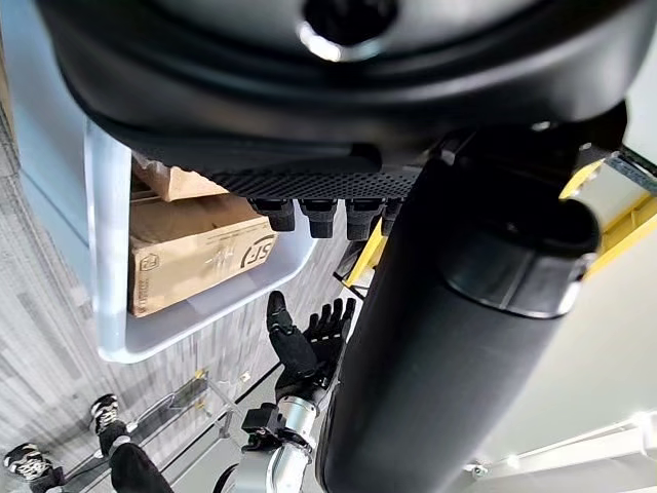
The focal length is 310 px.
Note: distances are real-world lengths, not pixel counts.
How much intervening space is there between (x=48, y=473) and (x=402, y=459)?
1640 millimetres

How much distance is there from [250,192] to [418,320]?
0.07 metres

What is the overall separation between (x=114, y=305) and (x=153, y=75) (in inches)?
14.22

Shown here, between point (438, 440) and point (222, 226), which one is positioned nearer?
point (438, 440)

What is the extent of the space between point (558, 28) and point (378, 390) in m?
0.07

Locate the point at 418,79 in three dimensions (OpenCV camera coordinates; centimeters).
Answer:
(1.1, -2.6, 4.5)

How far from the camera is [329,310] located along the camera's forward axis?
42.7 cm

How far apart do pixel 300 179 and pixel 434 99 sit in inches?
1.68

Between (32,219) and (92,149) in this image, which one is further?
(32,219)

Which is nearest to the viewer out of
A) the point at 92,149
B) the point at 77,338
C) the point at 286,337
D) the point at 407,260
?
the point at 407,260

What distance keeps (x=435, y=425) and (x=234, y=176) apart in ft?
0.24

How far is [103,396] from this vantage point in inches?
45.74

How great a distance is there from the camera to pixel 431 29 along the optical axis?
40mm

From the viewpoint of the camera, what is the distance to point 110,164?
226 millimetres

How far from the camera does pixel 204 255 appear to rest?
18.23 inches

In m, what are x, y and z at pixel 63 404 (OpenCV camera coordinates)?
(-0.914, 0.475, 1.007)

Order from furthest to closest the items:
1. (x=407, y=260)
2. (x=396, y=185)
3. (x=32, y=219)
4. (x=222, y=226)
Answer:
1. (x=32, y=219)
2. (x=222, y=226)
3. (x=396, y=185)
4. (x=407, y=260)

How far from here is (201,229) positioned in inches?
17.04

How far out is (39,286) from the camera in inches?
27.74

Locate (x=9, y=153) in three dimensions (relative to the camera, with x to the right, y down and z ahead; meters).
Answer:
(-0.565, -0.178, 0.518)

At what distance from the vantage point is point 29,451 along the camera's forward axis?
3.303 ft

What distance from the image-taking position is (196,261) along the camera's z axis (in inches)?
18.08
